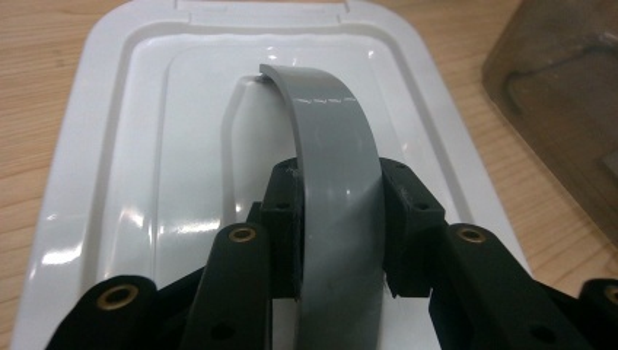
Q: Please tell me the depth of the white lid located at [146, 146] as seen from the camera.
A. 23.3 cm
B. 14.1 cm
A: B
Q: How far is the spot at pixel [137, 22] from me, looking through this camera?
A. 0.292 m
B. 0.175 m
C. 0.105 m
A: B
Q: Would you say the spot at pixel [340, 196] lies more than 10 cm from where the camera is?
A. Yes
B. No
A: B
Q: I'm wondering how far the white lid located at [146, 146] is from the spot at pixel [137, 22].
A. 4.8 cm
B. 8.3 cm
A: B
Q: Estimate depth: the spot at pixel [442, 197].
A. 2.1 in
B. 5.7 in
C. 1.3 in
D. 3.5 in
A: B
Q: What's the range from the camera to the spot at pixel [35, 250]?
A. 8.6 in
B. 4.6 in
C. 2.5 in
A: B
